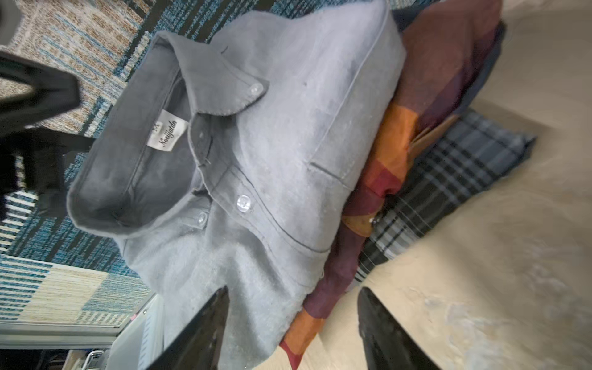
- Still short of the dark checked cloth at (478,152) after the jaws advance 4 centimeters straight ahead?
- yes
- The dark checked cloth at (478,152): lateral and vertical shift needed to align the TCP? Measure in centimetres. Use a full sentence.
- The sideways and vertical offset from the gripper's axis to the dark checked cloth at (478,152) is 12.5 centimeters right and 4.2 centimeters up.
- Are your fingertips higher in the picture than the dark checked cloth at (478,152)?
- No.
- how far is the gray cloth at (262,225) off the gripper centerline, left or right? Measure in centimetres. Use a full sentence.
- Measured sideways from the fingers, the position of the gray cloth at (262,225) is 1.9 centimeters left.
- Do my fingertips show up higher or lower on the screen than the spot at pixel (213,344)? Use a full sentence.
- The fingertips are higher in the photo.
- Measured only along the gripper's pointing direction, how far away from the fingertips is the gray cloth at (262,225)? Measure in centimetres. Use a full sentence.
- The axial distance from the jaws to the gray cloth at (262,225) is 5.3 centimeters.
